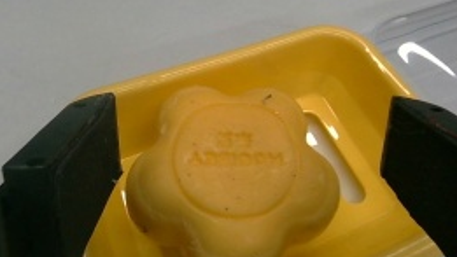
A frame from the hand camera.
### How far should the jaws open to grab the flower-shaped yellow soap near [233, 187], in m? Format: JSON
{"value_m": 0.059}

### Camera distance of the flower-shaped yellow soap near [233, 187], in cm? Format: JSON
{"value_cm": 10.7}

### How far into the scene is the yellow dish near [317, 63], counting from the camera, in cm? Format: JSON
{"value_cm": 16.4}

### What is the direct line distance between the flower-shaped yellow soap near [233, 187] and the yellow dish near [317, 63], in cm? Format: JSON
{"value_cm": 8.0}

